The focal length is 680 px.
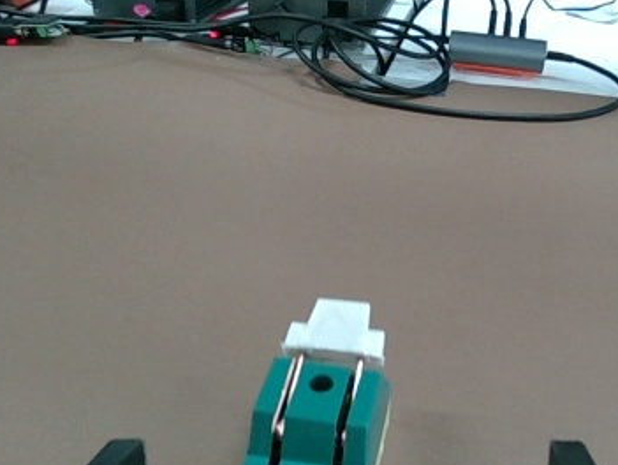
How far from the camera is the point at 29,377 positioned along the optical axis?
322 mm

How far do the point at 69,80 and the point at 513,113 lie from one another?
0.38 metres

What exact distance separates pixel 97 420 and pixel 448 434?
147 mm

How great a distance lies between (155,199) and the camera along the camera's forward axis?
0.45 m

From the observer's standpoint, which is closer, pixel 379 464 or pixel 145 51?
pixel 379 464

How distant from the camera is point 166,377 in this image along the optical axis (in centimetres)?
31.8

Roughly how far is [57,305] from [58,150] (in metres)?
0.18

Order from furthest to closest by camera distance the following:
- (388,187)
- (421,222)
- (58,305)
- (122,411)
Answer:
(388,187) > (421,222) > (58,305) > (122,411)

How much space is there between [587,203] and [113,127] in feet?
1.15

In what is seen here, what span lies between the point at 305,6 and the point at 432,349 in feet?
1.49

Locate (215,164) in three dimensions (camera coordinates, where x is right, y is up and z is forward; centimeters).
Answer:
(-6.3, 4.7, 48.5)

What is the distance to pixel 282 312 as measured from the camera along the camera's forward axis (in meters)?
0.35

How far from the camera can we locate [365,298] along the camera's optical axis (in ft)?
1.18

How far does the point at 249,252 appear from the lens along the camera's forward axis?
396 mm

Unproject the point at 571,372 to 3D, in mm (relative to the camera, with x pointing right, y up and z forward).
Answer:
(123, -66, 308)

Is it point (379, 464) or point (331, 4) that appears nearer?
point (379, 464)

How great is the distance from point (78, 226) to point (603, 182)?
343mm

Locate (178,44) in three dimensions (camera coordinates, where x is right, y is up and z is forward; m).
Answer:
(-0.125, 0.184, 0.691)

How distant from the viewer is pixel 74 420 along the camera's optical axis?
300mm

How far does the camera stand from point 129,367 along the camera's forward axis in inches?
12.76

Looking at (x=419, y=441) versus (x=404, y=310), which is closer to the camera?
(x=419, y=441)

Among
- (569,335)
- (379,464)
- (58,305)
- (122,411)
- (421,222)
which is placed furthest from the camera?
(421,222)

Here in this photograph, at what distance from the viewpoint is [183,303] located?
360mm
